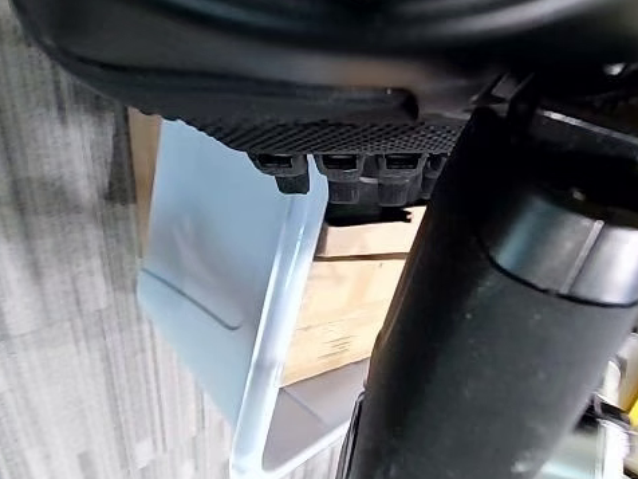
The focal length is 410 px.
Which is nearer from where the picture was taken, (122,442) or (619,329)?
(619,329)

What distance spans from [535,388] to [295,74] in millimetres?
60

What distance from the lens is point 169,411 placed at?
95.7 cm

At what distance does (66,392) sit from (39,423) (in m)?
0.06

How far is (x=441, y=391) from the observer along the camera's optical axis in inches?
2.71

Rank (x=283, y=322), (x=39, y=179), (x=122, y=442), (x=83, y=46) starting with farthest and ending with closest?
(x=122, y=442), (x=39, y=179), (x=283, y=322), (x=83, y=46)

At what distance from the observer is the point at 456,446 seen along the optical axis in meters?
0.07

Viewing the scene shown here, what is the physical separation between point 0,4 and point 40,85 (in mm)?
99

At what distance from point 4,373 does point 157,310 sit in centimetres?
35.8

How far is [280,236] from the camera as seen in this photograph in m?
0.34

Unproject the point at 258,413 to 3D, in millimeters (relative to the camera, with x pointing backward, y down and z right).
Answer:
(-401, 164, -55)

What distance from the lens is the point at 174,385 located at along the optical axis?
94.2 centimetres

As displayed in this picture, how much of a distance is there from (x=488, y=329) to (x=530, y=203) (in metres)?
0.02

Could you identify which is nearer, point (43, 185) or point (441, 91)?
point (441, 91)

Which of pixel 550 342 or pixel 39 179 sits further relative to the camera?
pixel 39 179

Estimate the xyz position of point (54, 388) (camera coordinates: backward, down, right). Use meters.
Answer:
(-0.781, 0.255, -0.447)

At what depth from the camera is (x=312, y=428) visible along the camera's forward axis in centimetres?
48.0

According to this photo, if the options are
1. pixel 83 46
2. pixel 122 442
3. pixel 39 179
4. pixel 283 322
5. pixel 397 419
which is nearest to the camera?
pixel 83 46

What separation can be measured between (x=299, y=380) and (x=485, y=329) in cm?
51.5

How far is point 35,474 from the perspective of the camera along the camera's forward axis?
81.3cm

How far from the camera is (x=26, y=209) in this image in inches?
25.66

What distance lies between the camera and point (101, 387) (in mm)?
835

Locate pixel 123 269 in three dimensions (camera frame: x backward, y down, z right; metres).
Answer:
(-0.776, 0.051, -0.336)
